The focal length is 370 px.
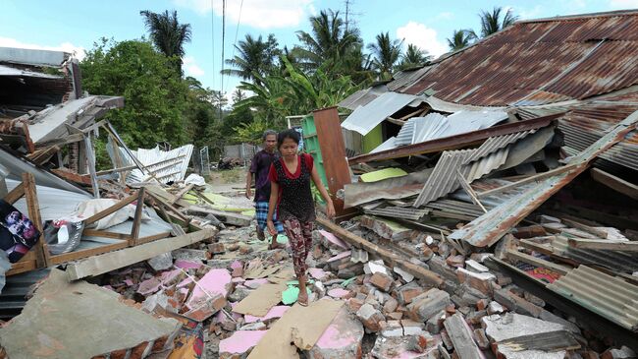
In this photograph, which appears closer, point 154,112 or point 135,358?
point 135,358

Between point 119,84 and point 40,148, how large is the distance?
12.5m

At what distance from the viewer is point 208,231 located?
521 cm

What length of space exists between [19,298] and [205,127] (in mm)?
24804

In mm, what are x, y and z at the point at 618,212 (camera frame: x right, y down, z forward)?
(2753, 306, 3359)

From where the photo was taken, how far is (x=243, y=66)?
1069 inches

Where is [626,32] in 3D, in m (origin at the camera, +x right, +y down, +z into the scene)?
(5.92, -2.81, 7.04)

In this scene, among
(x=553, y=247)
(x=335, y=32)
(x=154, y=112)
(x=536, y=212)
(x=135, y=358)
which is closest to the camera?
(x=135, y=358)

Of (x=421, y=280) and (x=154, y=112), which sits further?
(x=154, y=112)

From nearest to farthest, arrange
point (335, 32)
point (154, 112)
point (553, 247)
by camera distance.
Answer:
point (553, 247) < point (154, 112) < point (335, 32)

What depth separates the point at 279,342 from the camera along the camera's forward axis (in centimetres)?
262

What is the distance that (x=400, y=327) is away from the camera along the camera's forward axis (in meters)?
2.59

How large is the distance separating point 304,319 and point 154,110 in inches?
629

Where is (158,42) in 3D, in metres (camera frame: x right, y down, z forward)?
(-10.98, -9.34, 25.05)

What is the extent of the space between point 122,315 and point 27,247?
1.11 metres

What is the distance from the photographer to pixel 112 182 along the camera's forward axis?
7.64 meters

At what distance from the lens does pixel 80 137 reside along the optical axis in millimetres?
5461

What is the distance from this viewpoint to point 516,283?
2.56 m

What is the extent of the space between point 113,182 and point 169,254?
4.29 meters

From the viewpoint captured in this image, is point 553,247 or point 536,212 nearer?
point 553,247

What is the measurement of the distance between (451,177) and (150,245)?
132 inches

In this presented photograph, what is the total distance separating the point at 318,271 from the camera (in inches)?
151

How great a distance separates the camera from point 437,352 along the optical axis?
228 cm
